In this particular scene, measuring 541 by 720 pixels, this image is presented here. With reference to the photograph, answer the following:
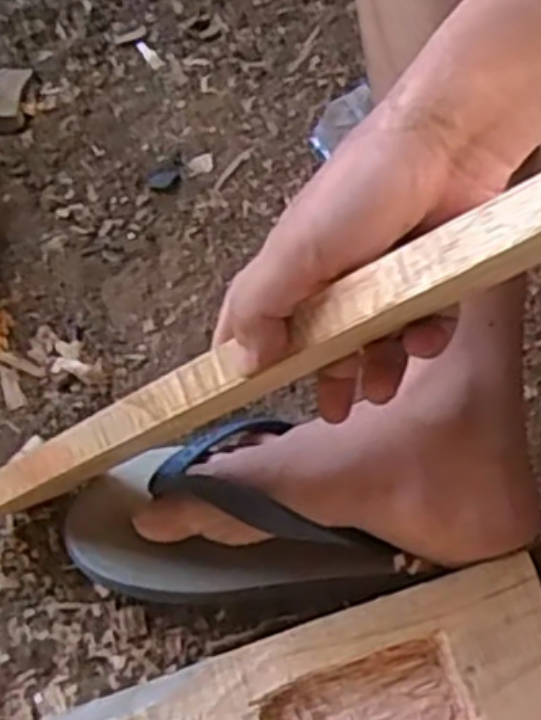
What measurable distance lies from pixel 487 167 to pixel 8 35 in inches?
19.42

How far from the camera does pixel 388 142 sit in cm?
33.8

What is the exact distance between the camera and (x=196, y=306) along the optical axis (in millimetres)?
649

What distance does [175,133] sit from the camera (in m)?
0.687

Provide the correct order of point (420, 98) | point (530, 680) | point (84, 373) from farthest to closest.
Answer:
point (84, 373), point (530, 680), point (420, 98)

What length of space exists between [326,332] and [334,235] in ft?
0.119

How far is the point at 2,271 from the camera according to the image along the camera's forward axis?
682 millimetres

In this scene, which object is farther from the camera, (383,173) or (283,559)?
(283,559)

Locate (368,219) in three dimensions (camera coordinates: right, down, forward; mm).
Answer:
(35, -50, 342)

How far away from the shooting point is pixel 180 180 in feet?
2.220

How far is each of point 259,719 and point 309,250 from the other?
266 millimetres

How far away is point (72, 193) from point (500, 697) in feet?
1.435

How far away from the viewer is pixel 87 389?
0.632 meters

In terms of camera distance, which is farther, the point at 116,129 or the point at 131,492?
the point at 116,129

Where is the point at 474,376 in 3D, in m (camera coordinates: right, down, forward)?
(0.104, 0.008, 0.491)

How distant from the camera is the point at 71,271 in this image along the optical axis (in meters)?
0.675

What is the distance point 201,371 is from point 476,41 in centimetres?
16.6

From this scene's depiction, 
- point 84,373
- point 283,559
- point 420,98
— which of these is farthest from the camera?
point 84,373

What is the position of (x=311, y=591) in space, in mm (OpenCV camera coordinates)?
(23, 130, 546)

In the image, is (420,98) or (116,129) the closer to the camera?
(420,98)

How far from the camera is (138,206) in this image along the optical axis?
68.0cm

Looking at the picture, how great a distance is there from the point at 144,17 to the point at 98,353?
267 mm

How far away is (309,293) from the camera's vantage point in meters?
0.353
